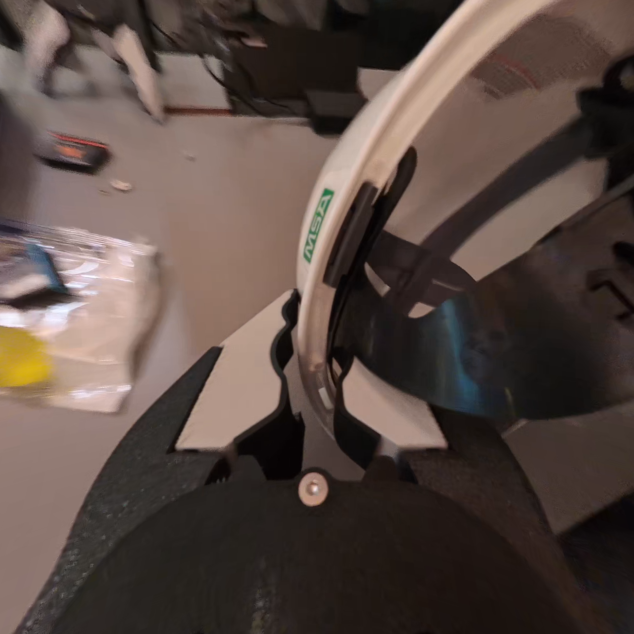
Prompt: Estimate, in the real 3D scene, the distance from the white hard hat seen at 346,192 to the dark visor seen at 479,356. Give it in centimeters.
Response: It's about 5.8 cm.

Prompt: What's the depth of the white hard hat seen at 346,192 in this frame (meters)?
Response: 0.080 m or so.

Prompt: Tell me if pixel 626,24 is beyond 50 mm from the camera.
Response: yep

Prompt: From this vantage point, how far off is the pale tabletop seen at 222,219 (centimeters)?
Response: 30.5 cm or so.

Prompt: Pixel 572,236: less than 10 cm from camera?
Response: yep

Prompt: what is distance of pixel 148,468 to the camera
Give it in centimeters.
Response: I'd estimate 5.8 cm.

